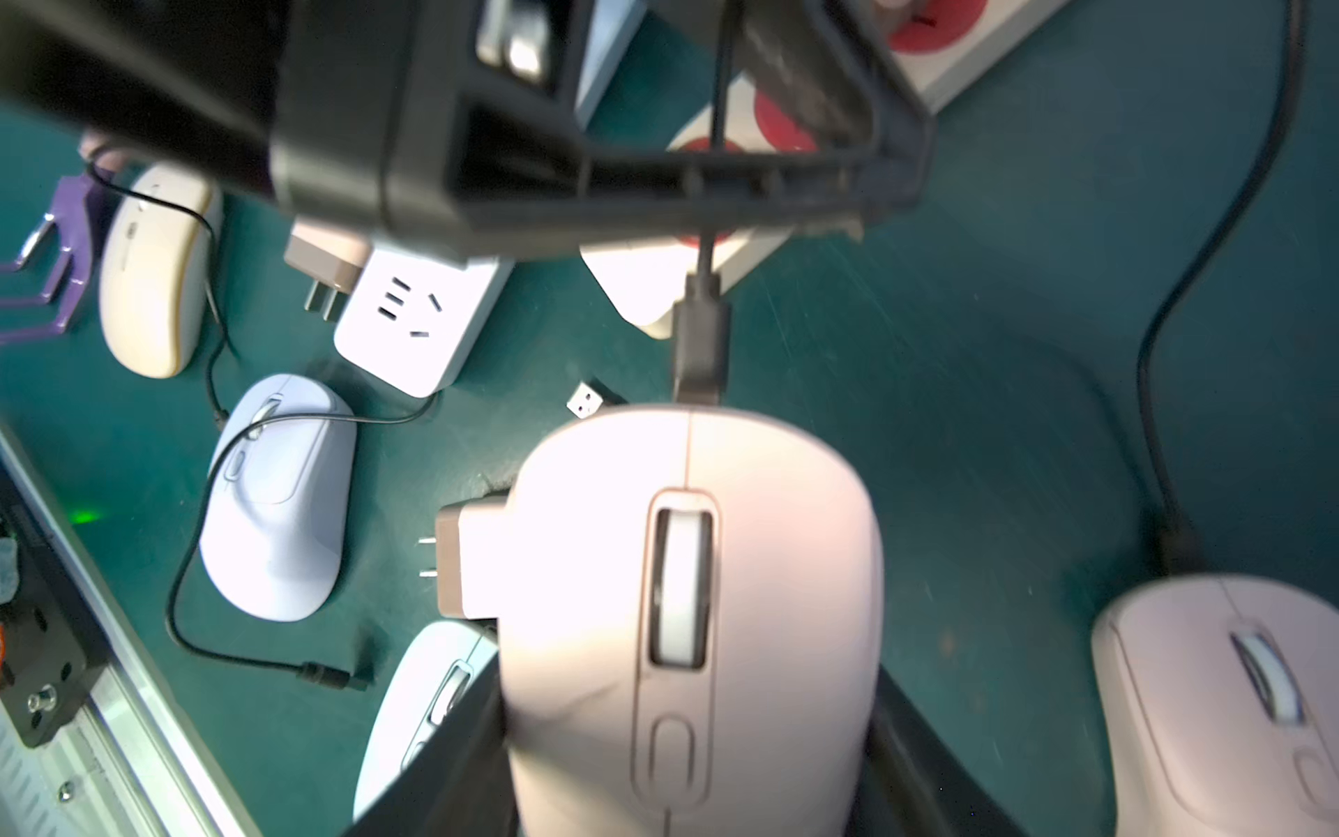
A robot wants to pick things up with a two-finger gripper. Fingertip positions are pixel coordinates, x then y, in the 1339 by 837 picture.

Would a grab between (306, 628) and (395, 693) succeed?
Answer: Yes

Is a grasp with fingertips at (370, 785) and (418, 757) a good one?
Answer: No

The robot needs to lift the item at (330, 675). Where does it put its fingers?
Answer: [[330, 607], [371, 721]]

